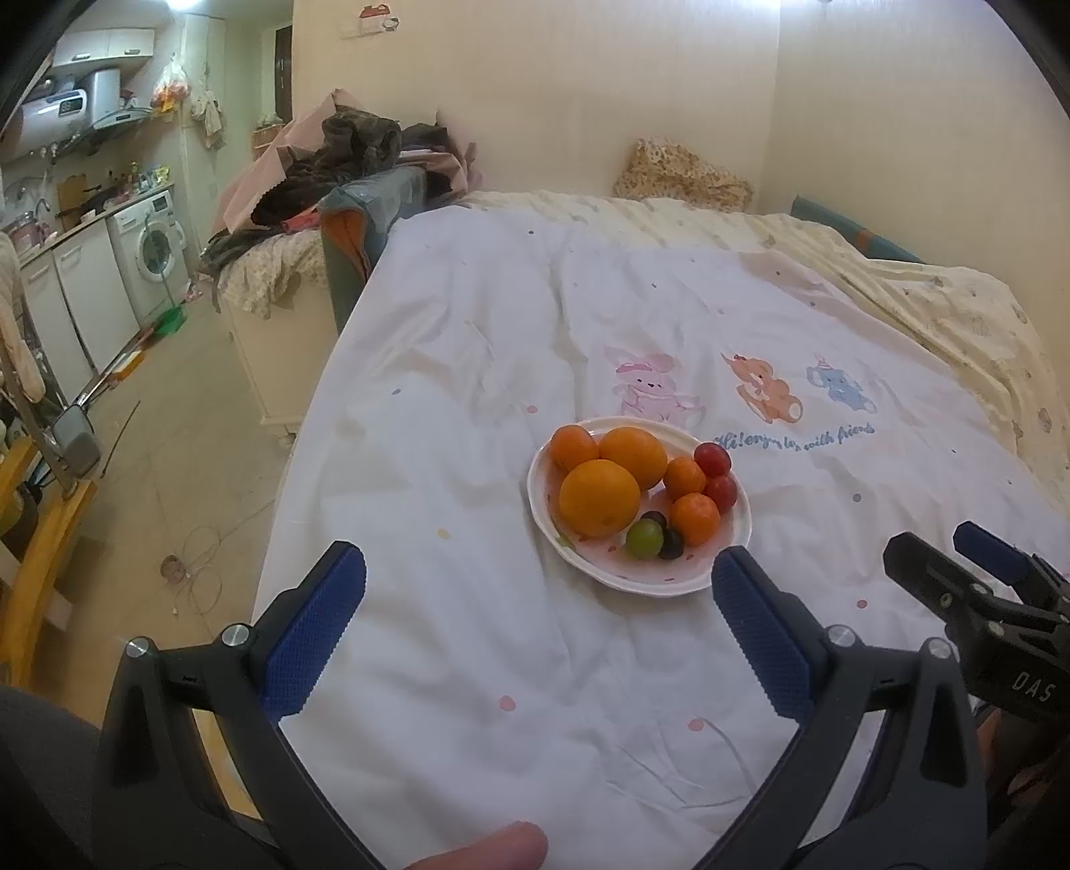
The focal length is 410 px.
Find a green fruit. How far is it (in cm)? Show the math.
Location: (644, 539)
Edges: (638, 558), (651, 519)
Size in pixels = √((651 - 638)² + (558 - 519)²) = 41 px
True size ≈ 3.2 cm
Distance = focal length × true size / size in pixels = 410 × 3.2 / 41 = 32.0 cm
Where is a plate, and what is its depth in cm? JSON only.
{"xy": [581, 554], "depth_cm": 30.5}
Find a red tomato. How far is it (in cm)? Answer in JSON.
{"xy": [711, 457], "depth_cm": 35.4}
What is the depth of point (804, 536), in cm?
31.6
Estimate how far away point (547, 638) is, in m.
0.247
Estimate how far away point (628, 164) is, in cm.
144.6
